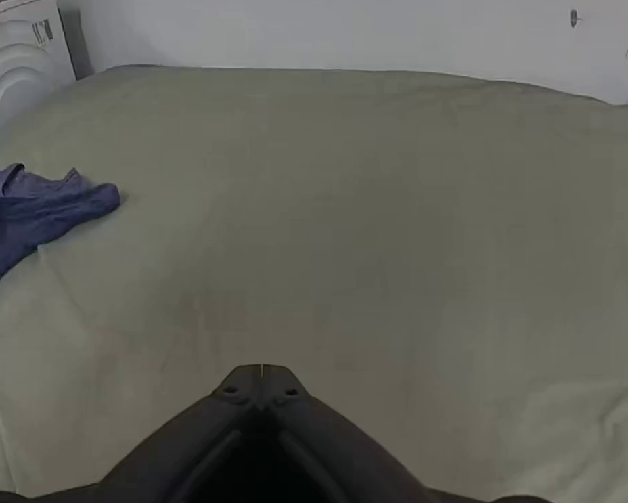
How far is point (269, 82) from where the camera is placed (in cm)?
80.6

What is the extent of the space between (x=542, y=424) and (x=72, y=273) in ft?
1.436

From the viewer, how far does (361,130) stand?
579 millimetres

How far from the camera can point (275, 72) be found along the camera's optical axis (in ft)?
2.880

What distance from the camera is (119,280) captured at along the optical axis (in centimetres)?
34.0

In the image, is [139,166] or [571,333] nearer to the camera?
[571,333]

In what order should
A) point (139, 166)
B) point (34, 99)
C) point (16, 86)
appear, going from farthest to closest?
point (34, 99) → point (16, 86) → point (139, 166)

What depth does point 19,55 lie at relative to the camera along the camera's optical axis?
2.752 feet

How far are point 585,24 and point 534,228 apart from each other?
29.30 inches

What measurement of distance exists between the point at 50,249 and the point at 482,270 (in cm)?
45.9

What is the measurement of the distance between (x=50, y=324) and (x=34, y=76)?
1091mm

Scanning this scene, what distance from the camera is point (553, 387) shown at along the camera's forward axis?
9.77 inches

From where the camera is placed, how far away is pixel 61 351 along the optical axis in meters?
0.275

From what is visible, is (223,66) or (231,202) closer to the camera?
(231,202)

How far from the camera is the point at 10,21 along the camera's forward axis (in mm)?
760

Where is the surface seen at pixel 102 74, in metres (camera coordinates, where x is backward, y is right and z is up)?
(-1.012, -0.673, 0.559)

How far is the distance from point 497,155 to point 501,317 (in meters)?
0.302

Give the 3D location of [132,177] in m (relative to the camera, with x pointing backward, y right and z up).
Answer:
(-0.488, -0.253, 0.100)

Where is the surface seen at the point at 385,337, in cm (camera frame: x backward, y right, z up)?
(-29.5, 5.6, -6.7)

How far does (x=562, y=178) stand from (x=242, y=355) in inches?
18.21

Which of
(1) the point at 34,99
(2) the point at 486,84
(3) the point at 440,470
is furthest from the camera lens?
(1) the point at 34,99

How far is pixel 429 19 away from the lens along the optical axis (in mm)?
816

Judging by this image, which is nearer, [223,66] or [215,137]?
[215,137]
